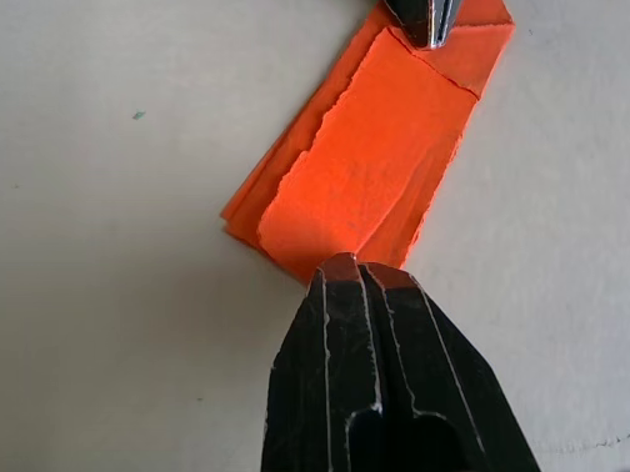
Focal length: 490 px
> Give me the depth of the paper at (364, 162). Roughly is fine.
5 inches.
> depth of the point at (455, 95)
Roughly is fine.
5 inches.
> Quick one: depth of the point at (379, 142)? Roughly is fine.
5 inches.
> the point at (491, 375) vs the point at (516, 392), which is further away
The point at (516, 392).
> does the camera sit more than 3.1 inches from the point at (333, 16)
Yep.
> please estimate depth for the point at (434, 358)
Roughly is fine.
3 inches.
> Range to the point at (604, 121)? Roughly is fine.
6 inches.
